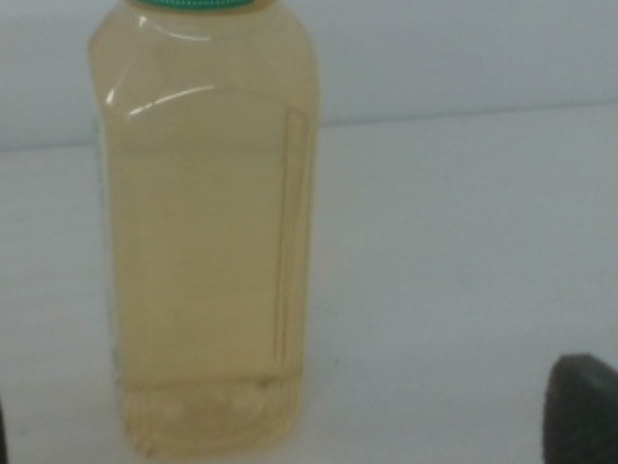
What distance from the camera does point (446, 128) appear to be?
0.50 m

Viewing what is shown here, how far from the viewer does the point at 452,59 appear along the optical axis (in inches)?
18.88

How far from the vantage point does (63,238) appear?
1.294 feet

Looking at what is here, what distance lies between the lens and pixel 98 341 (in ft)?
1.12

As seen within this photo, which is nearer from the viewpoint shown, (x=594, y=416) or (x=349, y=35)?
(x=594, y=416)

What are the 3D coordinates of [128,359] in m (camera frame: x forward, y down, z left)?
(0.269, 0.038, 0.053)

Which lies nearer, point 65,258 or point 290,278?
point 290,278

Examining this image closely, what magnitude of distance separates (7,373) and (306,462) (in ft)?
0.37

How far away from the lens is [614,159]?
47.9 cm

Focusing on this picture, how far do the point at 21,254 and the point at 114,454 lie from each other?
0.12m

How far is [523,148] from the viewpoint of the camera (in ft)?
1.58

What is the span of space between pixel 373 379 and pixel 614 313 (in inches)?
4.22

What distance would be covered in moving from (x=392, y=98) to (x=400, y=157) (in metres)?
0.04

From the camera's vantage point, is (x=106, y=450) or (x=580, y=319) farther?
(x=580, y=319)

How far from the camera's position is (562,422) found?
0.12 m

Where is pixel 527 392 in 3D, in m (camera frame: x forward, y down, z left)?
(0.334, 0.056, -0.077)

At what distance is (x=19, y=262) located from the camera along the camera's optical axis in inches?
14.86
